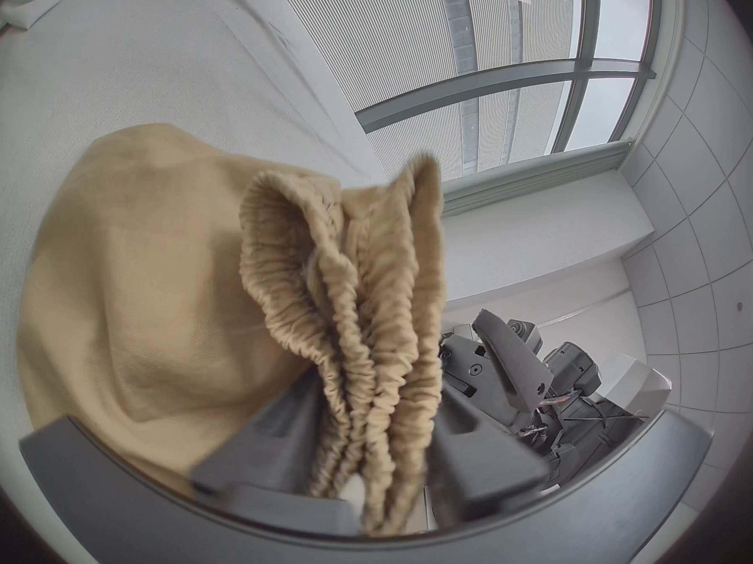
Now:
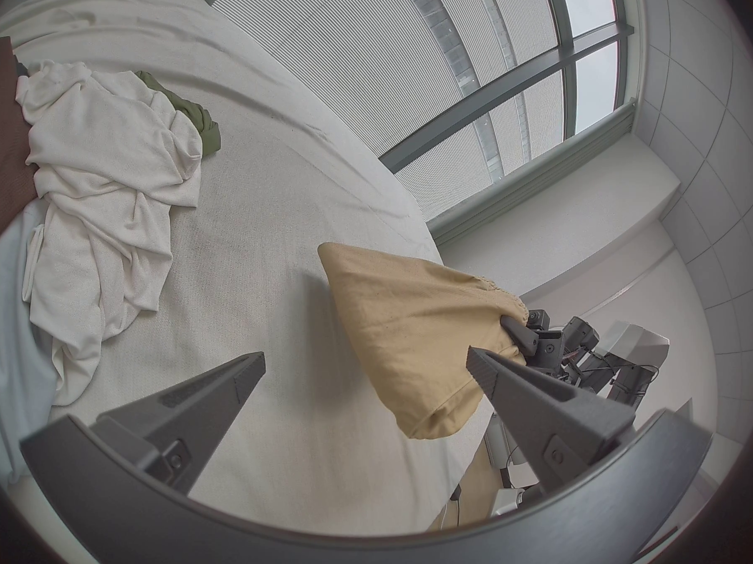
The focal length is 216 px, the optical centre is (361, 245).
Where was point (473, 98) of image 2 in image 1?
[467, 78]
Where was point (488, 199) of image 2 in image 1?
[454, 191]
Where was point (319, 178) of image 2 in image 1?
[244, 64]
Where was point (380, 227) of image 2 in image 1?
[320, 163]
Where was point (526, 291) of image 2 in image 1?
[473, 293]
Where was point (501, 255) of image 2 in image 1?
[454, 251]
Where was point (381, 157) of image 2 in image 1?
[356, 112]
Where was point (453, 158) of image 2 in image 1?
[430, 136]
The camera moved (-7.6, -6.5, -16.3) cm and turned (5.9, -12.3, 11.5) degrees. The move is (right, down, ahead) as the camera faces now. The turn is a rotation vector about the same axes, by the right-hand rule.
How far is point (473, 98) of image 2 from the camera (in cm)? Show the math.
Match in image 1: (467, 78)
Lens distortion: too large to triangulate
Depth ~ 110.7 cm
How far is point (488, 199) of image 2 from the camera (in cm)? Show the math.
Match in image 1: (454, 191)
Lens distortion: too large to triangulate
Depth ~ 165.3 cm
